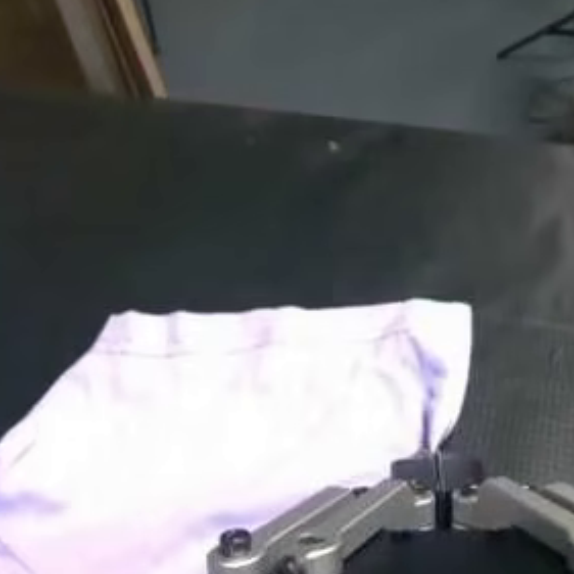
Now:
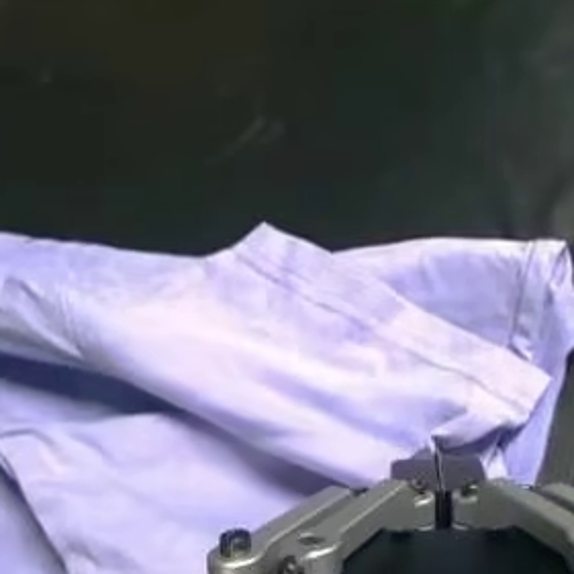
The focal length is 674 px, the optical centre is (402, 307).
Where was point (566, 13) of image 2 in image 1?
[464, 210]
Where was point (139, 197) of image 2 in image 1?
out of view
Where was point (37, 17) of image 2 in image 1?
out of view
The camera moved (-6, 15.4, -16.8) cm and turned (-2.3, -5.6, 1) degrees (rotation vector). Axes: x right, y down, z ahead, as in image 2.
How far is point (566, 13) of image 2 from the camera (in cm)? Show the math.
Match in image 1: (464, 210)
Lens distortion: small
With the camera's turn undone = (464, 210) rotated by (2.3, 5.6, -1) degrees = (530, 179)
Shift in y = 179 − 13 = 166 px
Pixels from centre = 179 − 307 = -128 px
Depth = (focal length × move down − pixels from centre × move ahead) / shift = (674 × 15.4 − (-128) × (-16.8)) / 166 = (10379.6 − 2150.4) / 166 = 8229.2 / 166 = 49.6 cm
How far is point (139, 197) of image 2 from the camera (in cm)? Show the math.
Match in image 1: out of view, so can't triangulate
Estimated depth ≈ 40.9 cm
